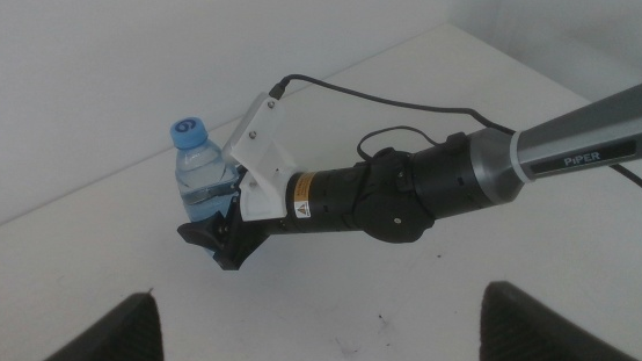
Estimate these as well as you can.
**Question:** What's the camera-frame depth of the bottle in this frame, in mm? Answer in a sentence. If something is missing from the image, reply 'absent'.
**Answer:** That's 455mm.

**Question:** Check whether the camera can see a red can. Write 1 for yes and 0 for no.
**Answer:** 0

